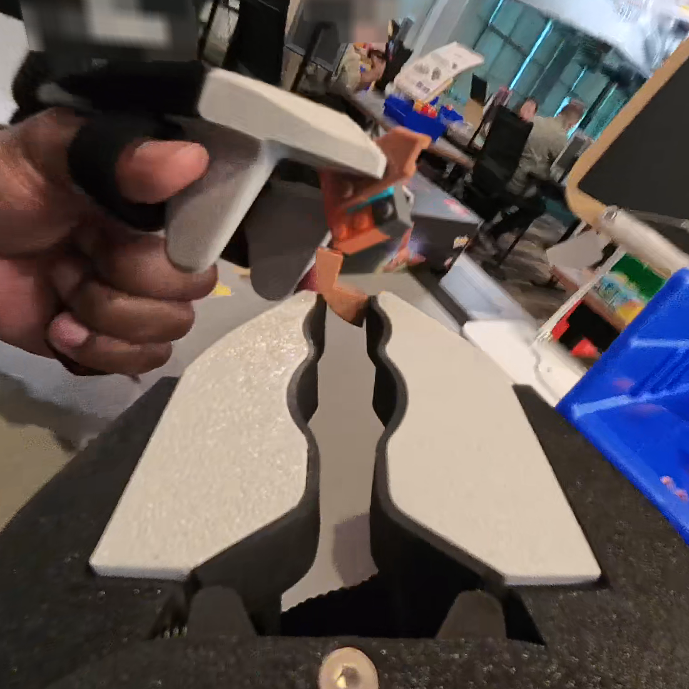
**Range to the assembly at (368, 220)? Roughly is fine. Tell me briefly.**
The assembly at (368, 220) appears at a camera distance of 15 cm.

**I need to know if the spot at pixel (362, 144) is closer than 6.3 cm to the camera.**
no

**Taking 3 cm as the threshold, is the spot at pixel (23, 596) beyond it from the camera?**
yes

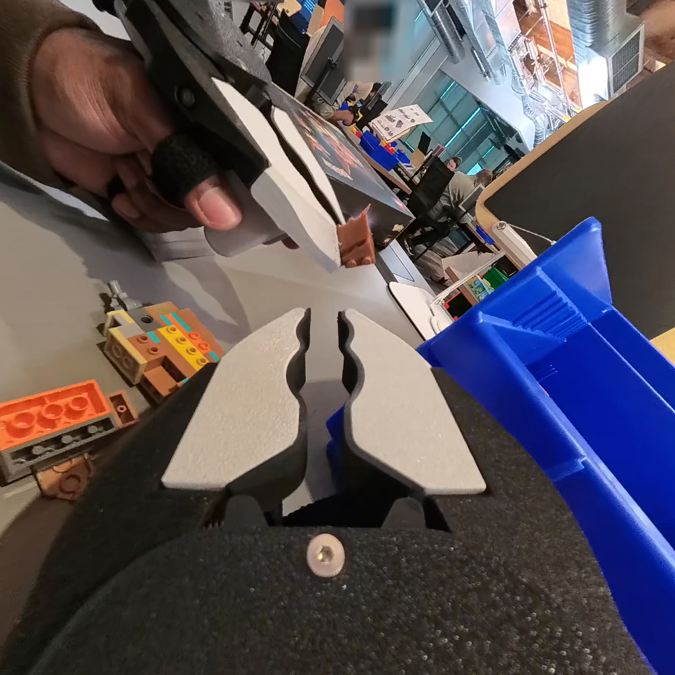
**Range to the multicoloured brick build at (159, 348)? Roughly is fine. Tell me briefly.**
The multicoloured brick build at (159, 348) appears at a camera distance of 15 cm.

**I need to know if the orange brick at (48, 409) is closer than 5.9 cm to the camera.**
no

**Taking 20 cm as the threshold, is the spot at pixel (618, 143) beyond it from the camera?**
yes

